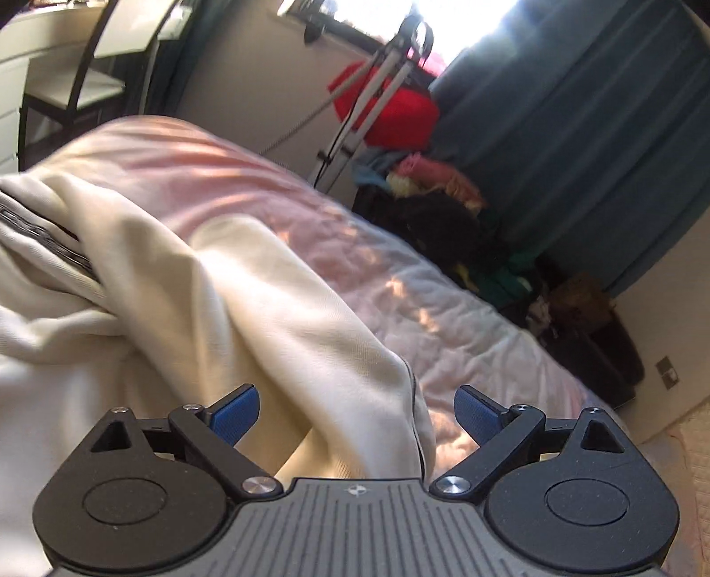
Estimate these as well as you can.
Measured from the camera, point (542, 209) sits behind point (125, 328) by 117 cm.
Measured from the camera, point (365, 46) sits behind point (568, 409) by 54 cm.
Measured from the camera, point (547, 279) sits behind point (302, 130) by 23 cm.
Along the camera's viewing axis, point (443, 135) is 121 cm out.
